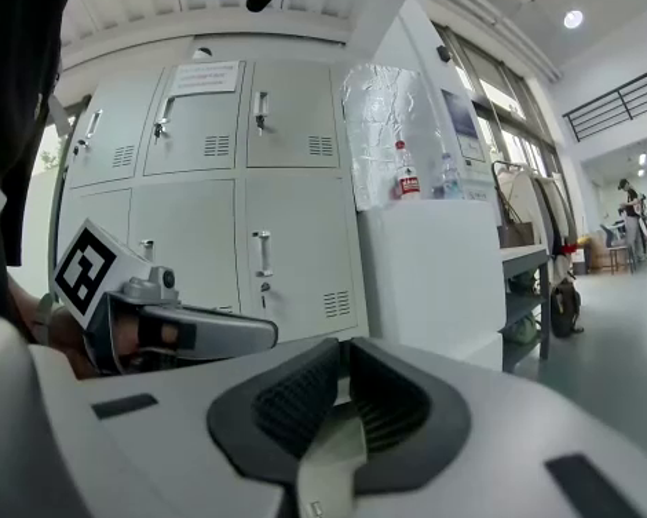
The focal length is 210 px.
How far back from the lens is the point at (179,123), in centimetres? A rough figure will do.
Approximately 46 centimetres.
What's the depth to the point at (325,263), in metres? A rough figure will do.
Estimated at 0.53 metres.
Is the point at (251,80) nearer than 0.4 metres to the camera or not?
Nope.
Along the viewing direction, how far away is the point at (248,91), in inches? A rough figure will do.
The camera is 20 inches from the point at (248,91).
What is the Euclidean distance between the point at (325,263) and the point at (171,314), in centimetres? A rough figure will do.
41 centimetres
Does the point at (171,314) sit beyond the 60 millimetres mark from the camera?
Yep.
